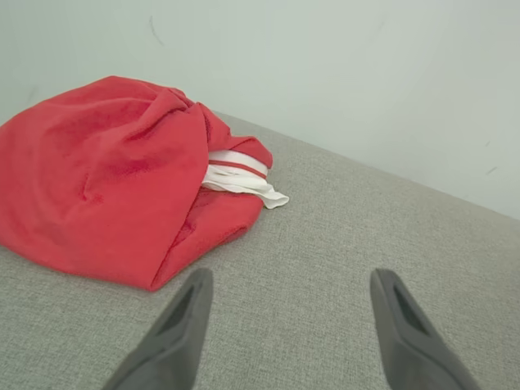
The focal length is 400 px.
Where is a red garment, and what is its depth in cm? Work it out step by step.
Pixel: (74, 184)
Edge pixels: (11, 248), (219, 120)
Span in pixels = √((219 - 11)² + (248 - 120)²) = 244 px
Physical span ≈ 15.1 cm
Distance = focal length × physical span / span in pixels = 400 × 15.1 / 244 = 24.8 cm
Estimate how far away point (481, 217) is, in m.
0.43
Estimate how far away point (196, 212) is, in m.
0.26
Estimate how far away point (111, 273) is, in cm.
21.7
